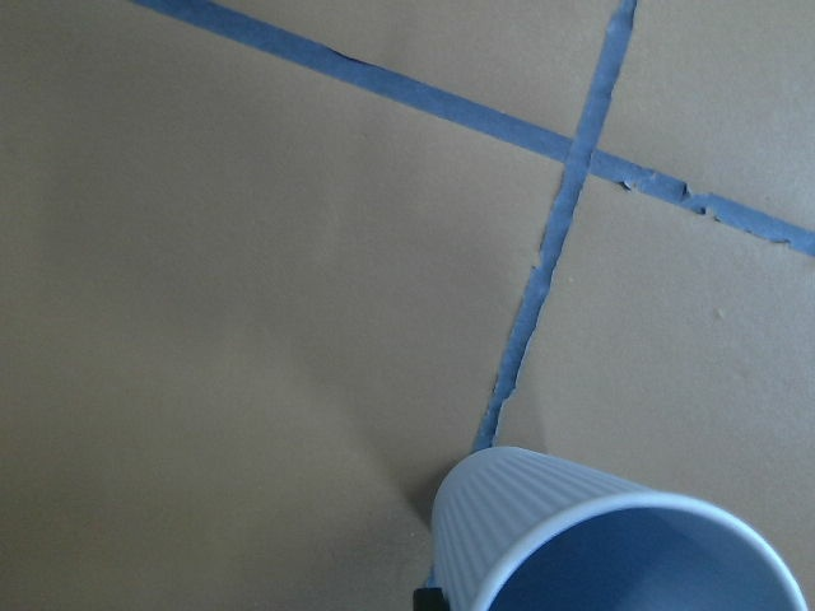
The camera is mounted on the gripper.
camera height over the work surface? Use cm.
22.7
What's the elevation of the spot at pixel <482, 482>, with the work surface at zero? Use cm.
2.5
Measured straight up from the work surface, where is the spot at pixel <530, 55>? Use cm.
0.0
